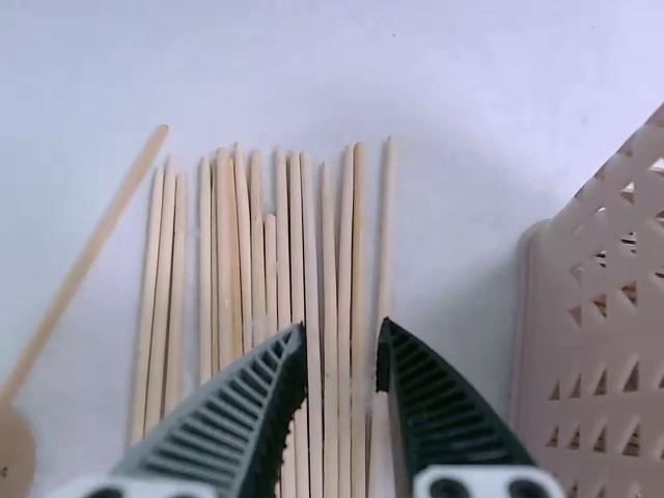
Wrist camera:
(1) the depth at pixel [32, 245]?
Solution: 8.5 inches, roughly.
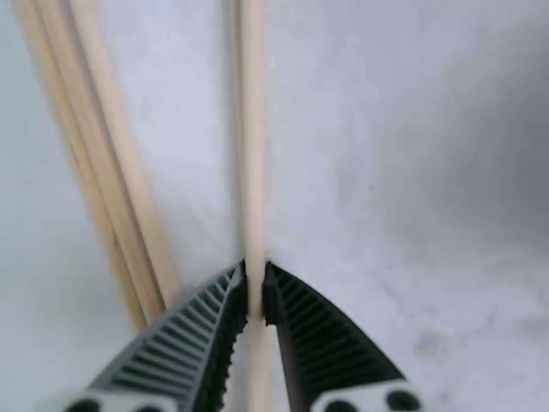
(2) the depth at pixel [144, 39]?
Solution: 4.4 inches, roughly.
